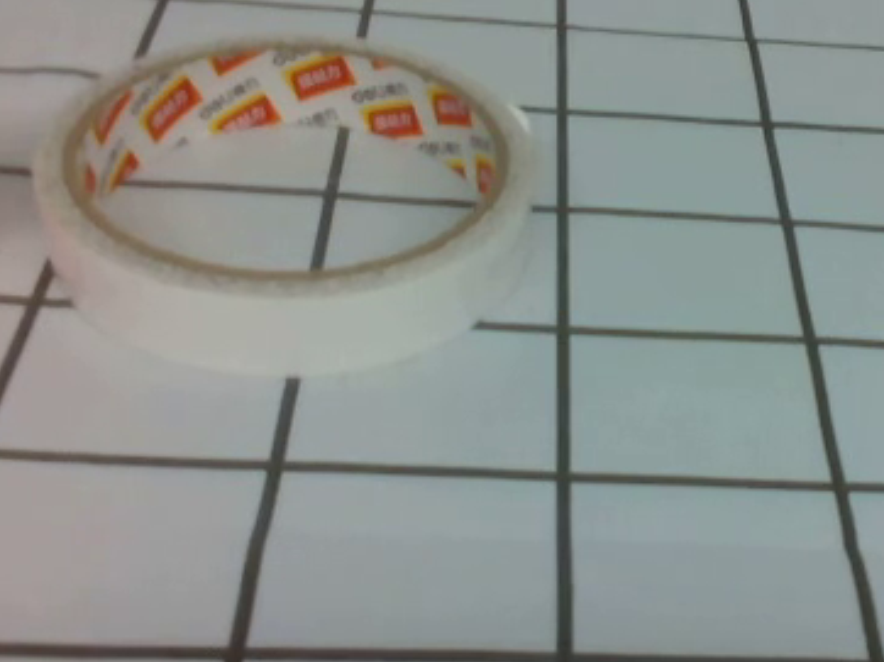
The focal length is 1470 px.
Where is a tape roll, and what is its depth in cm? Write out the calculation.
Position in the image: (377, 311)
Edges: (40, 205), (528, 205)
Size in pixels = 528 - 40 = 488 px
Real size ≈ 9.0 cm
Depth = focal length · real size / size in pixels = 1470 · 9.0 / 488 = 27.1 cm
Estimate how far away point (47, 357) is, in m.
0.266
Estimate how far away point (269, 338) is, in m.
0.263
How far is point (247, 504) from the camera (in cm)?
24.5
